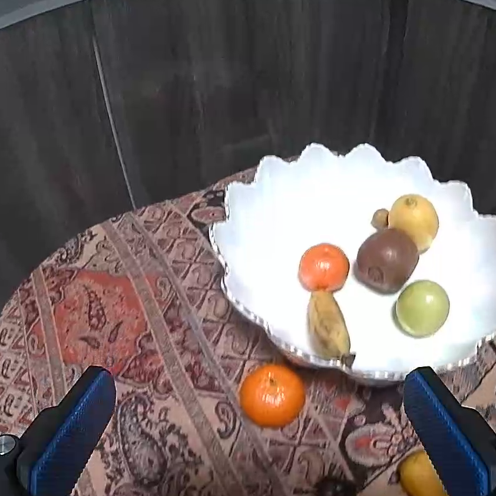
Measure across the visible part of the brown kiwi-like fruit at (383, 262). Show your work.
Real size ≈ 6.1 cm
Endpoints: (367, 287), (404, 233)
Size in the image = √((404 − 367)² + (287 − 233)²) = 65 px
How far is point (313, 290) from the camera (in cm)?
32.4
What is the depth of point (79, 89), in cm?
33.6
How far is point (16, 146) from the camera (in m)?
0.333
